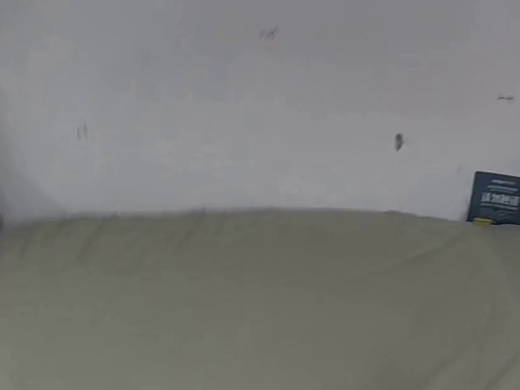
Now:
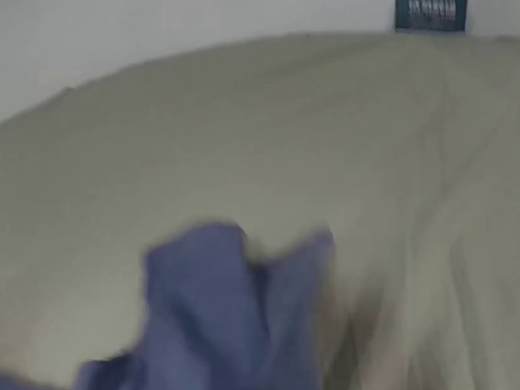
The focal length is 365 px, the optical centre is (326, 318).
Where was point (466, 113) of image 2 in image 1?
[498, 337]
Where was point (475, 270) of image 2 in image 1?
out of view
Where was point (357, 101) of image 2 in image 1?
[429, 320]
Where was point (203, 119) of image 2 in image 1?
[326, 312]
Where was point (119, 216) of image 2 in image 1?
[273, 381]
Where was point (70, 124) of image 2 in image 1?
[215, 268]
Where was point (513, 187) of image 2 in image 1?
out of view
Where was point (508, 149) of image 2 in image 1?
[518, 372]
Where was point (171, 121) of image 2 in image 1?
[302, 304]
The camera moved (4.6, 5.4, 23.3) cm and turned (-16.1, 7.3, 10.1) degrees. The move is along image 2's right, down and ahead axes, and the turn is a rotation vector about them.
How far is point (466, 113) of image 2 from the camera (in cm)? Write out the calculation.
Match in image 1: (498, 337)
Lens distortion: too large to triangulate
Estimated depth ≈ 35.0 cm
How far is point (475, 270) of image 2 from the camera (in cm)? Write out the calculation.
Match in image 1: out of view, so can't triangulate
Estimated depth ≈ 23.6 cm
